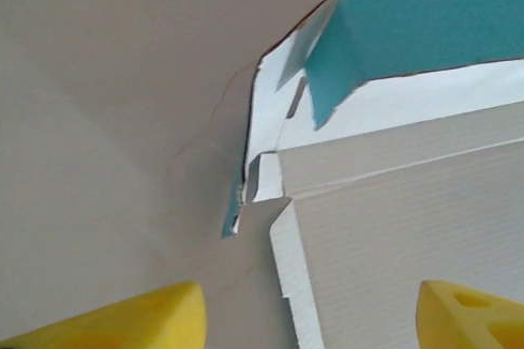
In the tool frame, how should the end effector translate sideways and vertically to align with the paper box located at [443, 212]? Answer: Move 8.0 cm to the right and 7.2 cm down.
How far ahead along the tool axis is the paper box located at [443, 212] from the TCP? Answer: 14.0 cm more.
